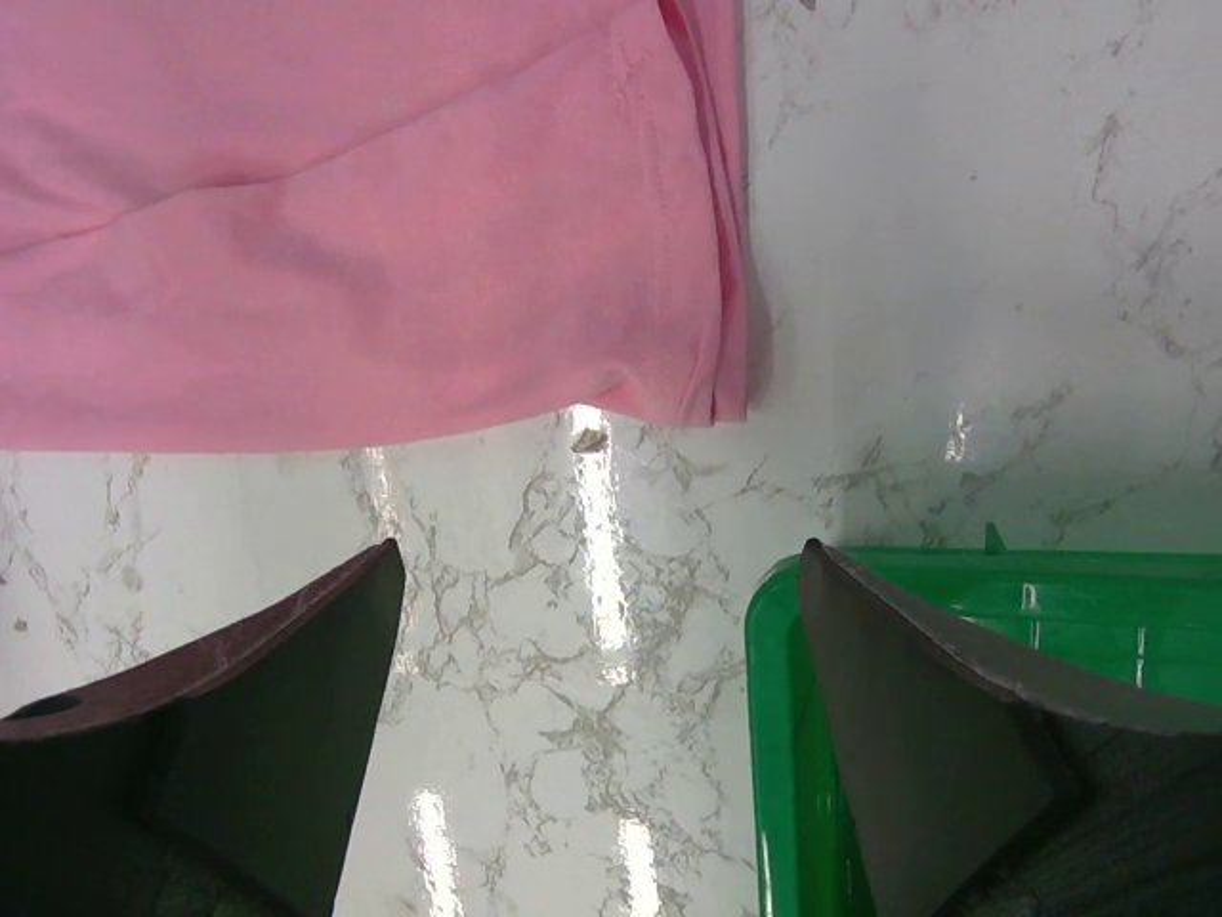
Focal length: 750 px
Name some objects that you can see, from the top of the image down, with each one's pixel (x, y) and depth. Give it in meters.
pink cloth: [226, 224], 0.287 m
green plastic bin: [1152, 621], 0.161 m

